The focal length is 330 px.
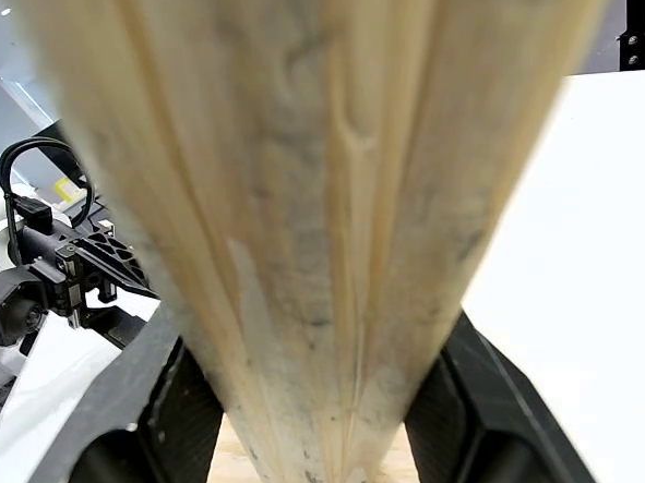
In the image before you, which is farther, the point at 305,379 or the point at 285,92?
the point at 305,379

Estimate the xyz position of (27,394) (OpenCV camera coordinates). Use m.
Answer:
(-0.340, 0.176, 0.363)

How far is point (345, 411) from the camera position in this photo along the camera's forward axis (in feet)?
0.213

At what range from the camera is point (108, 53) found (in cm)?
3.4

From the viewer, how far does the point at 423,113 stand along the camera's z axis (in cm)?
3.8

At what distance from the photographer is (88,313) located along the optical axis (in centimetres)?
22.6

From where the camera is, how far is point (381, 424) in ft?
0.230

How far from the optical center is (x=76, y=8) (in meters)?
0.033

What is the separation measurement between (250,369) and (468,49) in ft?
0.185

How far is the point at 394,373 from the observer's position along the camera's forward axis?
60 millimetres

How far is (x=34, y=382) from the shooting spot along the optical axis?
375 millimetres

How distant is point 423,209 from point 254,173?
22 millimetres

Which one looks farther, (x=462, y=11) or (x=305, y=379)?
(x=305, y=379)

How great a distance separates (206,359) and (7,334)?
8.63 inches

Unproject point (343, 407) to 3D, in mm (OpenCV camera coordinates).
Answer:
(4, 33, 64)

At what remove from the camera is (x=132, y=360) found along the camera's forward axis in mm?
59

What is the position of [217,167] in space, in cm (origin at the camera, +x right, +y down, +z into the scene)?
(-1.3, -0.9, 4.0)

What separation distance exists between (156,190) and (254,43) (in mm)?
21
